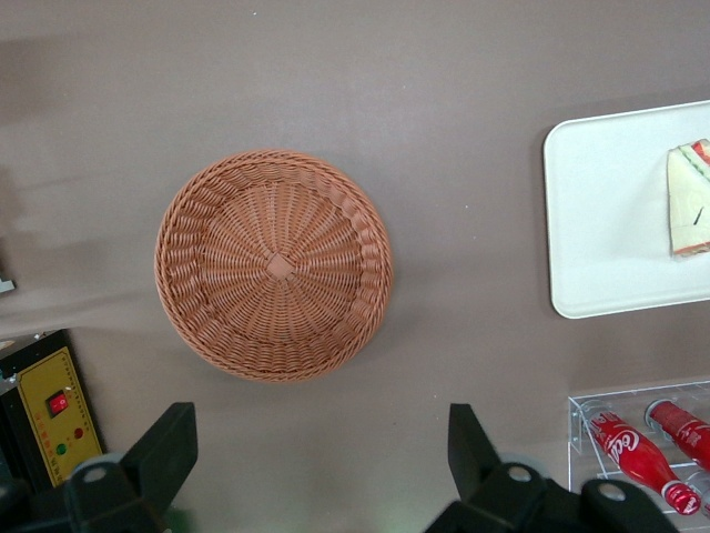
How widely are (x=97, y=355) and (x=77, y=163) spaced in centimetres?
26.4

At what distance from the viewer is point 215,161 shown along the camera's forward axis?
21.82 inches

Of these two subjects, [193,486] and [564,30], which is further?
[193,486]

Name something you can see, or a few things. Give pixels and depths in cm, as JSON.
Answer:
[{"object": "sandwich", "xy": [690, 199], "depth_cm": 55.7}, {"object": "yellow panel", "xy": [57, 411], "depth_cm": 54.6}, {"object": "basket", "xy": [274, 263], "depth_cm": 56.9}, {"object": "tray", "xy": [604, 221], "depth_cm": 57.5}]

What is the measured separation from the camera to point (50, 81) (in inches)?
20.95

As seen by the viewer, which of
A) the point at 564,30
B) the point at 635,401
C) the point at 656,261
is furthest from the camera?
the point at 635,401

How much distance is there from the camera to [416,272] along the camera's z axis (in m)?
0.588

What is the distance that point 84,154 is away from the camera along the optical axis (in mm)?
550

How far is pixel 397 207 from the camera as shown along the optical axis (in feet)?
1.868

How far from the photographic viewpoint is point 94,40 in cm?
52.4

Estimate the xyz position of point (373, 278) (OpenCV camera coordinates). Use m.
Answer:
(0.020, 0.007, 0.553)

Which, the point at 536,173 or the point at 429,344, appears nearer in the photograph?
the point at 536,173

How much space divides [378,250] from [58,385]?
45.0 centimetres

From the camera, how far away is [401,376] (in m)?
0.618

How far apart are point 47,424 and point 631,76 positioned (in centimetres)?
84.8

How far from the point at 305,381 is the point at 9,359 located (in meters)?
0.353

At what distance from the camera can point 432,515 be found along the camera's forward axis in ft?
2.179

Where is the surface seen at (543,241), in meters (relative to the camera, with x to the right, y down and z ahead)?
(0.251, -0.042, 0.581)
